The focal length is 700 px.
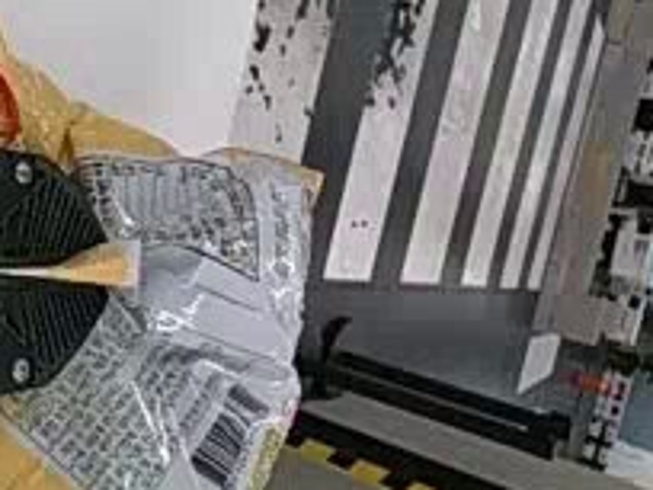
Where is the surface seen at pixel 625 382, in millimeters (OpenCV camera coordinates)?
(5548, 2562, 12805)

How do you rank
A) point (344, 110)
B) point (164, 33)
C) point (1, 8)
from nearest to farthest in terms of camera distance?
1. point (1, 8)
2. point (164, 33)
3. point (344, 110)

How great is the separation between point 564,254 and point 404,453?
5431 millimetres

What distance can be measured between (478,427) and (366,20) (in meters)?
1.317

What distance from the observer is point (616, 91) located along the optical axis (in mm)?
6569

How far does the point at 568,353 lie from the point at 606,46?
436.5 centimetres

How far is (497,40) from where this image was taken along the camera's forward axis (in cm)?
347.2

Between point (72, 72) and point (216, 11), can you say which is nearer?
point (72, 72)

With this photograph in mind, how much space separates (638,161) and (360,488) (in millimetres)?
7370

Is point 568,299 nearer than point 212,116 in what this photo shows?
No

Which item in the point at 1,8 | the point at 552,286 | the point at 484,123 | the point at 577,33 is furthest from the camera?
the point at 552,286

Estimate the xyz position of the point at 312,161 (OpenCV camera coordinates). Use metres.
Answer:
(-0.046, -0.257, 2.174)

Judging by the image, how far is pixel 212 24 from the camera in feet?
1.676

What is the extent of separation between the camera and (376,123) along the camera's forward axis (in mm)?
2502

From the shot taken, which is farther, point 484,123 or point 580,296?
point 580,296

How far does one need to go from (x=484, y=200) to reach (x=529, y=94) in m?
0.812

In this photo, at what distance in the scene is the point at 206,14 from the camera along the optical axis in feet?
1.653

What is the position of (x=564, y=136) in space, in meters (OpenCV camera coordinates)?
(1.846, -0.842, 5.414)

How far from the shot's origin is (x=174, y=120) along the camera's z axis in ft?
1.639

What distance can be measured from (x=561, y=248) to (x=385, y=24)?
4.361 metres

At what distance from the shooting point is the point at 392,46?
247.8 centimetres

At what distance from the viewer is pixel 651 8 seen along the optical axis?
592.8cm

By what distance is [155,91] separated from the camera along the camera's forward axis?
1.564 feet
